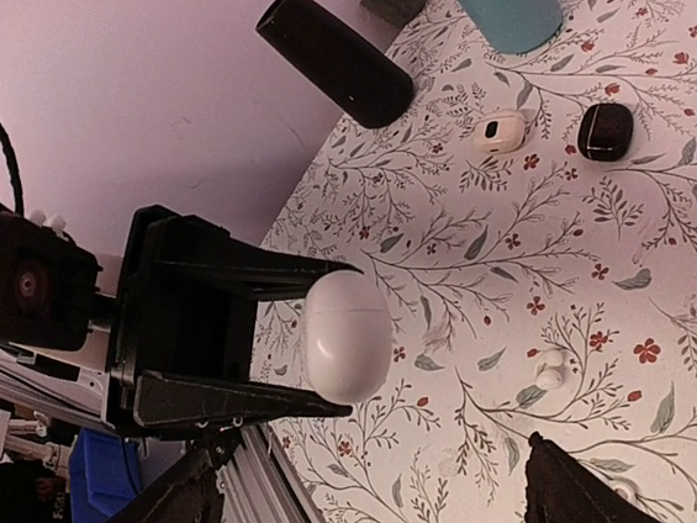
Check whether the distance from the camera to the surface at x=339, y=28 exceeds 71 cm.
[A] No
[B] Yes

A

Determine whether the surface at x=671, y=94 or the surface at x=68, y=249 is closer to the camera.
[A] the surface at x=671, y=94
[B] the surface at x=68, y=249

B

What depth would a depth sensor at the camera report for the surface at x=370, y=263?
[A] 10.0 cm
[B] 21.2 cm
[C] 4.7 cm
[D] 45.3 cm

D

distance from camera to the surface at x=387, y=62?
[A] 23.0 cm
[B] 50.4 cm

B

